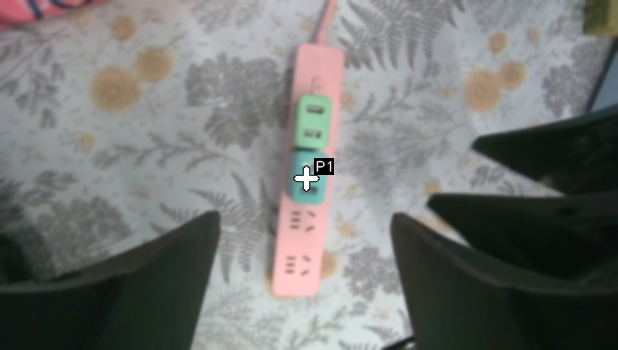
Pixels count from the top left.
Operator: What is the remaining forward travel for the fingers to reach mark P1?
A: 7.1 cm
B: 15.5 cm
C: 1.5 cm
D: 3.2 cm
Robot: A
